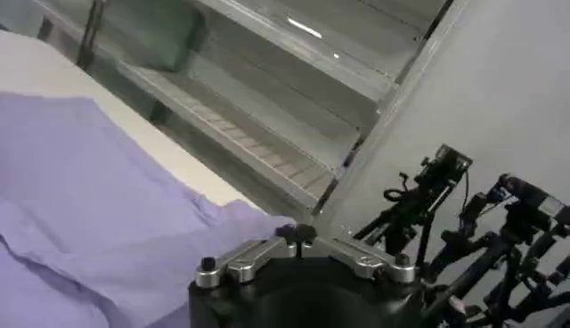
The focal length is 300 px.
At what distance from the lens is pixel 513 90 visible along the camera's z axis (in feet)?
3.742

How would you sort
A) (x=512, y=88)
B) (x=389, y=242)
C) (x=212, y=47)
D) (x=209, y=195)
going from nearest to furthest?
(x=209, y=195), (x=389, y=242), (x=512, y=88), (x=212, y=47)

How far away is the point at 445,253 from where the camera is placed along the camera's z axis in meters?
0.887

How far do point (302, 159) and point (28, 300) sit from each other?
1.013m

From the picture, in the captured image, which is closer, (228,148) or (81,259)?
(81,259)

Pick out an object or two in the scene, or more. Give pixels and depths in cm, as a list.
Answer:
- fabric (107, 188): 37.2 cm
- cloth (258, 223): 47.0 cm

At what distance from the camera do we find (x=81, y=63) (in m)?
1.032

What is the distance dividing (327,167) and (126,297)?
1.021 meters

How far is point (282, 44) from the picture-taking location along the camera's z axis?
88.4 cm

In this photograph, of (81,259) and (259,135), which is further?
(259,135)

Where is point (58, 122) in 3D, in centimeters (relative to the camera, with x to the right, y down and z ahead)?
(-34.8, -7.1, 44.1)

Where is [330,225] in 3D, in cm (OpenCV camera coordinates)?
(19.3, 25.3, 135.2)

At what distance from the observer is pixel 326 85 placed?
120.4cm

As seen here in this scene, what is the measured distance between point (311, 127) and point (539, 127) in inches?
34.89

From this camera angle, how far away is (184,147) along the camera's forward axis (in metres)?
1.435

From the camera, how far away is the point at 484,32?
1143 millimetres

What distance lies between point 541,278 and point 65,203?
1290mm

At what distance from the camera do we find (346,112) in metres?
1.185
